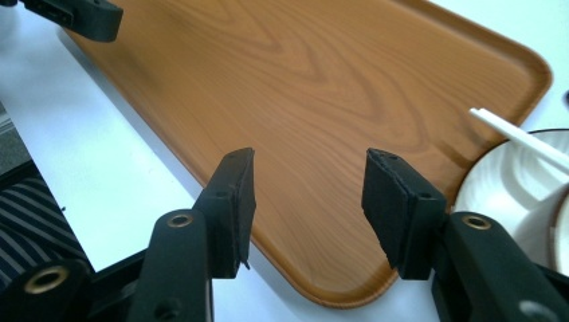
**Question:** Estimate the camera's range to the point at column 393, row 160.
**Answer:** 0.093 metres

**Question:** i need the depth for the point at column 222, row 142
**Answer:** 0.206 metres

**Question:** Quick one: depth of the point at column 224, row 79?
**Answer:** 0.238 metres

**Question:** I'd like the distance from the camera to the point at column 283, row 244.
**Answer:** 0.168 metres

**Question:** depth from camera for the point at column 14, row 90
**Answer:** 0.238 metres

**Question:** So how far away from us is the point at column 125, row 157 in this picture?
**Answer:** 0.202 metres

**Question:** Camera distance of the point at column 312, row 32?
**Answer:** 0.265 metres

